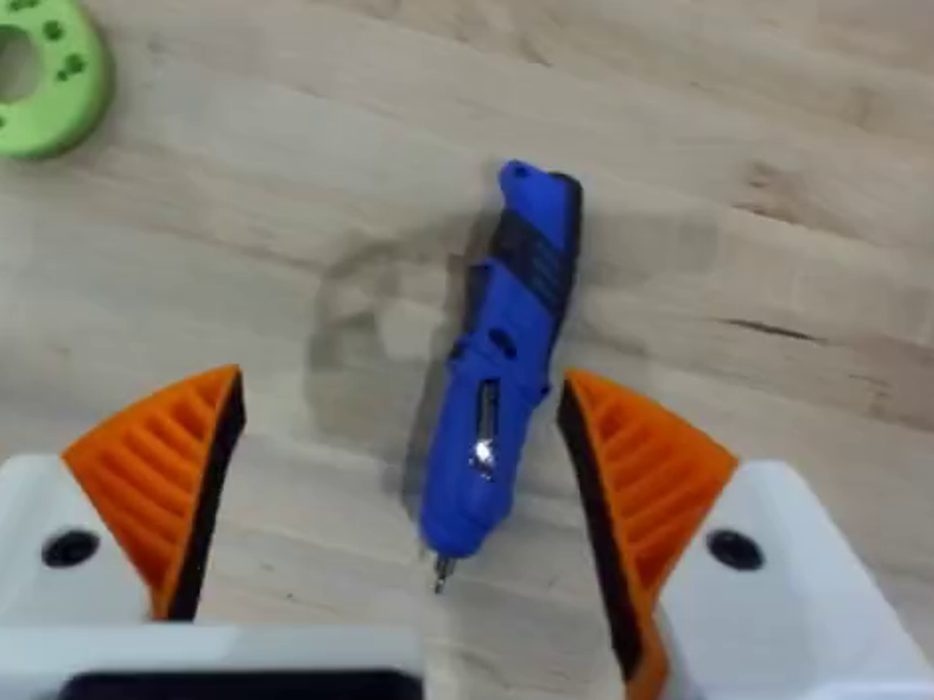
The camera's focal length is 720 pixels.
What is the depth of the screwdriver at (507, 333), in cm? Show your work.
Real size ≈ 22.7 cm
Edge pixels: (446, 578), (549, 172)
Size in the image = sqrt((549 - 446)^2 + (578 - 172)^2) = 419 px
Depth = focal length * real size / size in the image = 720 * 22.7 / 419 = 39.0 cm
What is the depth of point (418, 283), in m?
0.393
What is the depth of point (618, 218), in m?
0.389
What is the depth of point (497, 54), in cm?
37.9
